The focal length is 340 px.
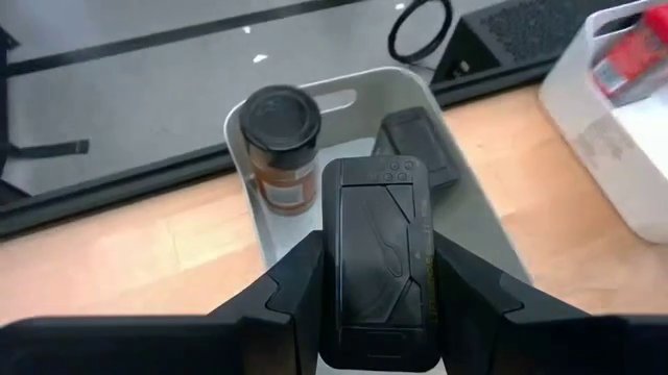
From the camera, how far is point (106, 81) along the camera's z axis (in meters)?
1.281

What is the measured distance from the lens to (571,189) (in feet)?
0.987

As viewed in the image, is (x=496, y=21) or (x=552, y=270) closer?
(x=552, y=270)

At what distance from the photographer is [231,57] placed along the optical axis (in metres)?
1.369

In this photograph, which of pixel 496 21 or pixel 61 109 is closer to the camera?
pixel 496 21

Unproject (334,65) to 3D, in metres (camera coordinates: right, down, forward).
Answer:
(-0.010, -0.518, 1.388)

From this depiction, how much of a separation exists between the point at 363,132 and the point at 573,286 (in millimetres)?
209

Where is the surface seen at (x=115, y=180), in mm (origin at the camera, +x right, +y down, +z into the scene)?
(-166, -8, 251)

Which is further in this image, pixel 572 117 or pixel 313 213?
pixel 572 117

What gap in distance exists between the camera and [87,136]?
3.864 ft

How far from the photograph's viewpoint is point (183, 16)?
1.447 m

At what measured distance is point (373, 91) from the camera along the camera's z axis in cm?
24.6

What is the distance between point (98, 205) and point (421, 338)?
10.40 inches

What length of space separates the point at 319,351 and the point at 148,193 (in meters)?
0.229

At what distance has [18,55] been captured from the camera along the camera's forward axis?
1.302 metres

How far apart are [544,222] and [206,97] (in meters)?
1.261

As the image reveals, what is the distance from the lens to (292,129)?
17.9cm
